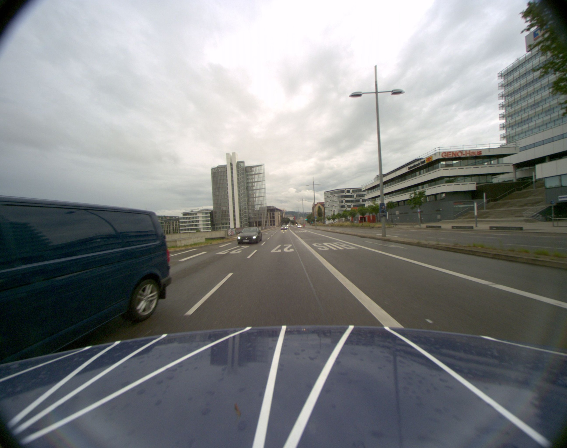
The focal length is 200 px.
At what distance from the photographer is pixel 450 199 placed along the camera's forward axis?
50342 millimetres

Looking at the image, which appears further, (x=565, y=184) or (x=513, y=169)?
(x=513, y=169)

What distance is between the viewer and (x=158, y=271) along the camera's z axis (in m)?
3.83

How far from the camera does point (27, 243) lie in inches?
78.5

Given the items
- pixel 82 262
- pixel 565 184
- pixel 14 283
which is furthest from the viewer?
pixel 565 184

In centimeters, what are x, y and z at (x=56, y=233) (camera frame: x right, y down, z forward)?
(-258, 9, 226)

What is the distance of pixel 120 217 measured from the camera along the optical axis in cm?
336

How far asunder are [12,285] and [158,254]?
208cm

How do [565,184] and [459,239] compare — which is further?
[565,184]

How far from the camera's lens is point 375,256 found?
942cm

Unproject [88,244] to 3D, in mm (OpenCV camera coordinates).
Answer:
(-2549, 241, 2590)

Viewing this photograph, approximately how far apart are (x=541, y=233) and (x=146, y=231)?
2865 cm

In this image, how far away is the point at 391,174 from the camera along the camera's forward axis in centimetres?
6987

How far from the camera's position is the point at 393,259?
27.9 ft

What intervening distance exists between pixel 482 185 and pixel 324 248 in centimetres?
5749

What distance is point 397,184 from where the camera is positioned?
6777cm

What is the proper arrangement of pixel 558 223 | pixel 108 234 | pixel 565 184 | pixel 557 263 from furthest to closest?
1. pixel 565 184
2. pixel 558 223
3. pixel 557 263
4. pixel 108 234

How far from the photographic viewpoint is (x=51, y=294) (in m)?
2.07

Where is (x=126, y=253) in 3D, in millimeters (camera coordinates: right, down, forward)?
(-2469, 430, 3111)

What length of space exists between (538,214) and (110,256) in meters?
52.8

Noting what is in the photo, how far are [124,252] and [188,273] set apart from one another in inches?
180

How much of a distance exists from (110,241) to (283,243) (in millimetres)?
14396

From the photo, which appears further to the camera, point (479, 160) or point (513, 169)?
point (513, 169)
